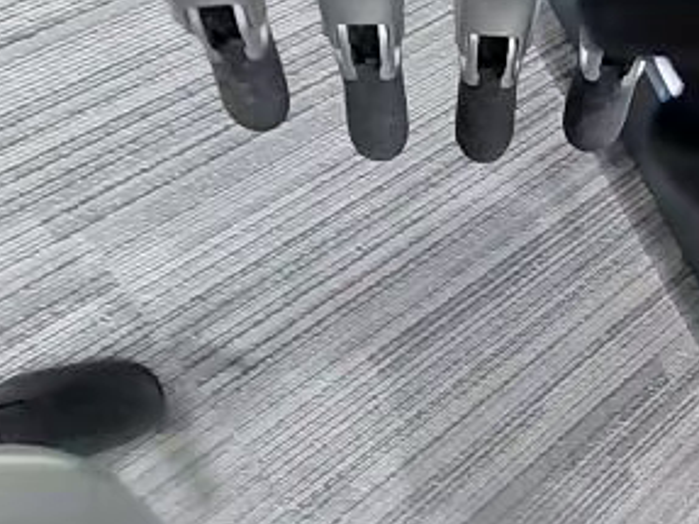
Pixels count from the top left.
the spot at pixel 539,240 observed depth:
64 centimetres
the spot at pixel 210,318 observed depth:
58 centimetres
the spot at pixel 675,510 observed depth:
65 centimetres
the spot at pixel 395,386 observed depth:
61 centimetres
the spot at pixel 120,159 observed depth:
58 centimetres
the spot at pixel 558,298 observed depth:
64 centimetres
